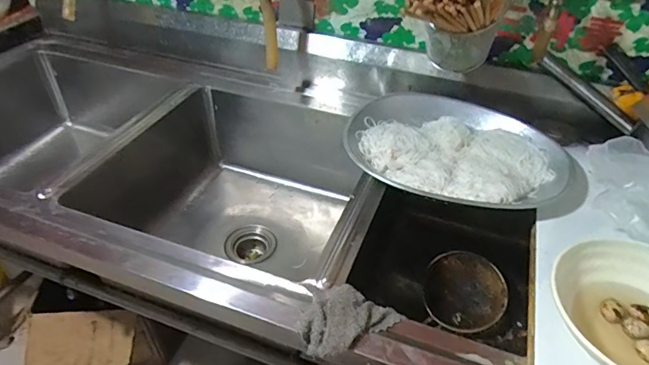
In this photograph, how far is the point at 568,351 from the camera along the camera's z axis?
51.8 cm

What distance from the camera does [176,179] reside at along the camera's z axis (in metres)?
1.00

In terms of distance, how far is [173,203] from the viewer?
3.327ft

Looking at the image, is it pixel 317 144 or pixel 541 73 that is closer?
pixel 541 73

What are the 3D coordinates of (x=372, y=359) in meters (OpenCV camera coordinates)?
(0.059, 0.216, 0.547)

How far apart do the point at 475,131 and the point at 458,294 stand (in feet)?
1.03

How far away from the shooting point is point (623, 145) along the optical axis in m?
0.58

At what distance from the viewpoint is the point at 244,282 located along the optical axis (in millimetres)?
631

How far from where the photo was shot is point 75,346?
1.09m

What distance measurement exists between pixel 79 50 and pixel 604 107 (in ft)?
4.26

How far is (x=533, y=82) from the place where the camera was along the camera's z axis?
90.8 cm

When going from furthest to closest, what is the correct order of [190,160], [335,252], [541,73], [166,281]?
[190,160] > [541,73] > [335,252] > [166,281]

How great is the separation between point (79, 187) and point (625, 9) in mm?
1015

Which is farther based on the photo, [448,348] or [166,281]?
[166,281]

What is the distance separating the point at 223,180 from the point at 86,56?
1.810 feet

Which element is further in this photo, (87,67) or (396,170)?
(87,67)

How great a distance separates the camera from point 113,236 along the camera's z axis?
68.9 cm

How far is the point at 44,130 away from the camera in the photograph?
1228mm

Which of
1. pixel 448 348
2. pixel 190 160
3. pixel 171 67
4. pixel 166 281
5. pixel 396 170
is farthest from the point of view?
pixel 171 67

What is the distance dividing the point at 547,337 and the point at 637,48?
0.58 meters

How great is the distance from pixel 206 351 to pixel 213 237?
46.7 centimetres

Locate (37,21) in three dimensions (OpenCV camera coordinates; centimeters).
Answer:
(-79.3, -44.5, 123.9)

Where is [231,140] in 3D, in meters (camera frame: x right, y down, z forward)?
(-0.230, -0.103, 1.107)
